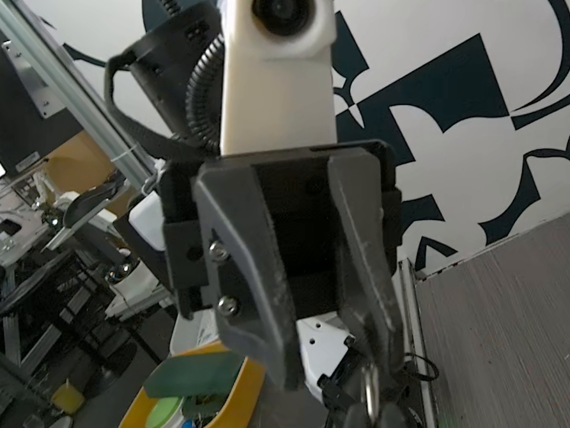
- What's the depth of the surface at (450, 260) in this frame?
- 75.9 cm.
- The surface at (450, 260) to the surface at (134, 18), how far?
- 62.2 cm.
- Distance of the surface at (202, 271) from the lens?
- 19.7 cm.
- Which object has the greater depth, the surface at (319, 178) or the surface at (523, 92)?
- The surface at (523, 92).
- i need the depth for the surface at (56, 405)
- 294.2 cm.
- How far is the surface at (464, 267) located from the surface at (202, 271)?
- 57.0 cm.
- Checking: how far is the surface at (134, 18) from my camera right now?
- 63.5 cm.
